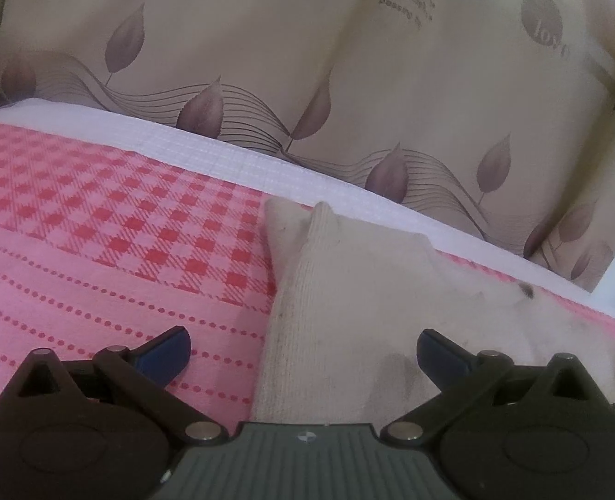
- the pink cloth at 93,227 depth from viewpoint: 19.2 cm
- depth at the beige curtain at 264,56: 33.6 cm
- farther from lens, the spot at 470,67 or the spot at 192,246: the spot at 470,67
